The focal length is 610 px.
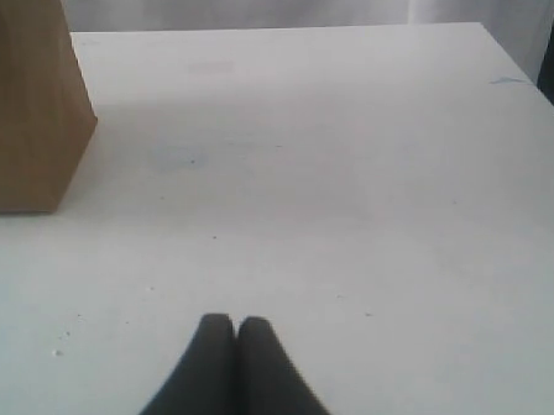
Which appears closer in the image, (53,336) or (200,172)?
(53,336)

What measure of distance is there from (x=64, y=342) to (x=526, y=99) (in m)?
0.42

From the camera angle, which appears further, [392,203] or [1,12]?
[392,203]

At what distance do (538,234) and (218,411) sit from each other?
346mm

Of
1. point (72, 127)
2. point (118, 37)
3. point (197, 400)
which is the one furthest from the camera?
point (118, 37)

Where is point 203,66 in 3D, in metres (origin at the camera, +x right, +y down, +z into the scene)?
(-0.075, -0.145, 0.618)

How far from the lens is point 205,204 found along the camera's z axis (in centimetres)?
42.1

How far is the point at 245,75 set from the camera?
0.59m

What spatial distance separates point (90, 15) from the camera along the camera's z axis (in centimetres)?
74.3

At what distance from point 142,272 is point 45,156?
0.339 feet

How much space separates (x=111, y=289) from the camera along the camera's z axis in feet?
1.16

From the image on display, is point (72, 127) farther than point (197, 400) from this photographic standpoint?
Yes

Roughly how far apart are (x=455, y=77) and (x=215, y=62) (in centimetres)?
23.4

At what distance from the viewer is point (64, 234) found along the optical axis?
0.40 metres

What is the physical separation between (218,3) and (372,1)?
19.1 cm

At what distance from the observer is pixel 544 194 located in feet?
1.37

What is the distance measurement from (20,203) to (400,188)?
0.26m

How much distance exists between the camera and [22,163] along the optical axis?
0.38 meters

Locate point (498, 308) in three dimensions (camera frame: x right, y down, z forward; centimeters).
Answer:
(11.7, 5.3, 33.6)

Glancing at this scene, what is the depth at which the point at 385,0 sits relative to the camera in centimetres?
76.1

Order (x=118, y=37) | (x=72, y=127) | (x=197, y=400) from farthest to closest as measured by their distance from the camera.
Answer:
(x=118, y=37), (x=72, y=127), (x=197, y=400)

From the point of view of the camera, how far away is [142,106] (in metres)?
0.55

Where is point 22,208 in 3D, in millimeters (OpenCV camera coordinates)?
(-172, 0, 404)
